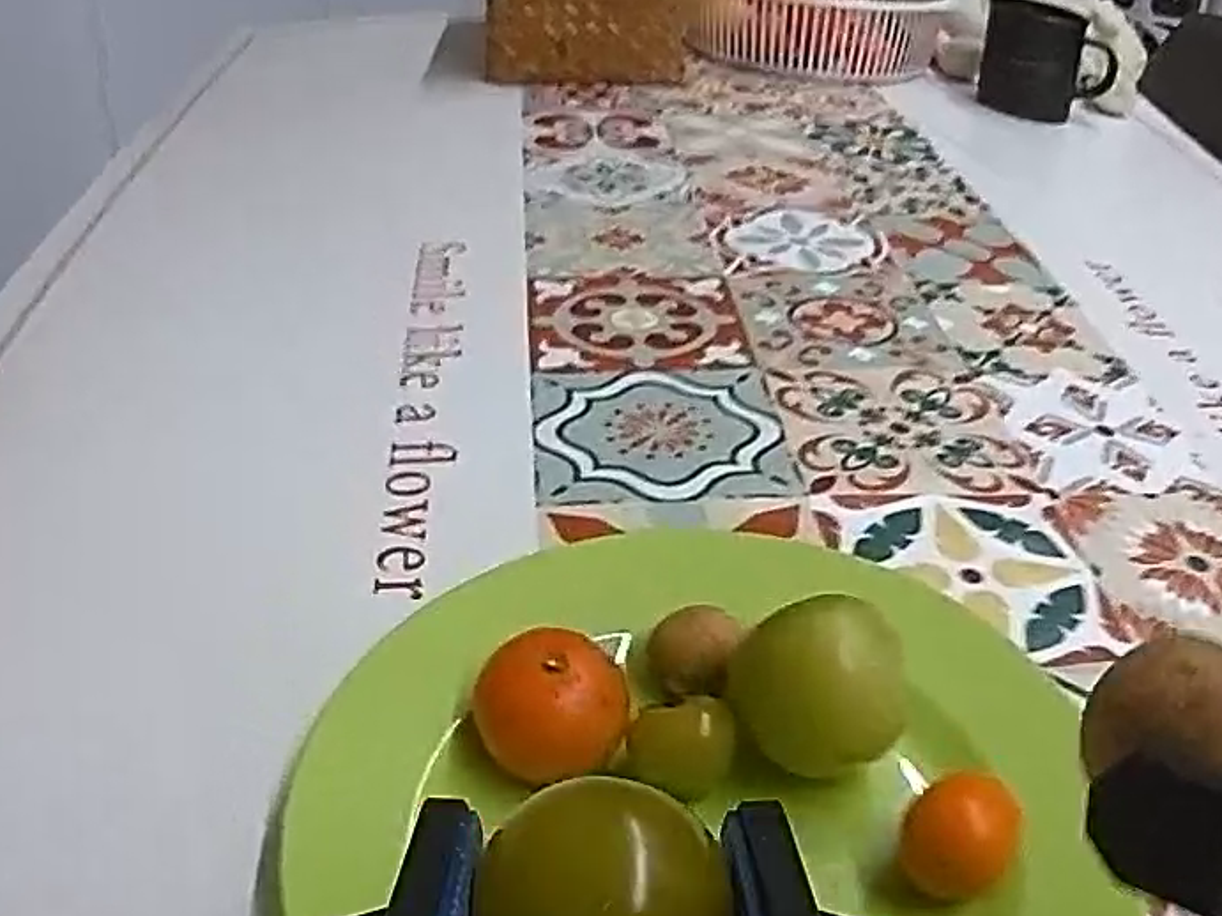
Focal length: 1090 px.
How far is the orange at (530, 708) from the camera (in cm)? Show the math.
Actual size: about 4.1 cm
Endpoints: (475, 724), (627, 683)
Size in pixels = sqrt((627 - 475)^2 + (724 - 683)^2) = 157 px
Depth = focal length * actual size / size in pixels = 1090 * 4.1 / 157 = 28.5 cm
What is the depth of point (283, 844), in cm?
25.2
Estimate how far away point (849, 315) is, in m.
0.51
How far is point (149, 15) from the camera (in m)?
1.66
